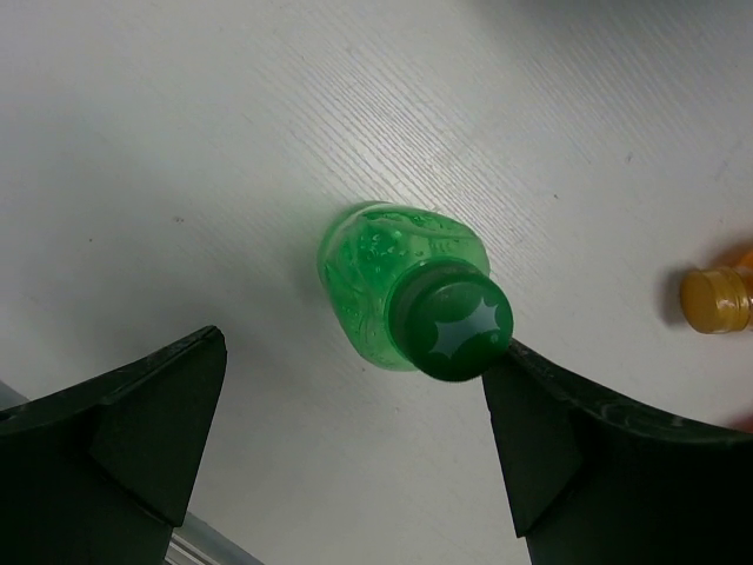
Prompt: Is 'go right' good advice for getting the gripper to the small orange plastic bottle at <714, 294>, judging by the camera view?
a. no
b. yes
Response: b.

Prompt: To set a cup at the far left of the pair in the image, next to which object should it go, the green bottle at <432, 287> or the small orange plastic bottle at <714, 294>?
a. the green bottle
b. the small orange plastic bottle
Response: a.

Prompt: At a constant speed, which of the small orange plastic bottle at <714, 294> or the green bottle at <432, 287> would the camera reach later if heading straight for it?
a. the small orange plastic bottle
b. the green bottle
Response: a.

Prompt: If I tell someone to run a cable straight from the camera to one object, which needs less cable, the green bottle at <432, 287> or the small orange plastic bottle at <714, 294>?
a. the green bottle
b. the small orange plastic bottle
Response: a.

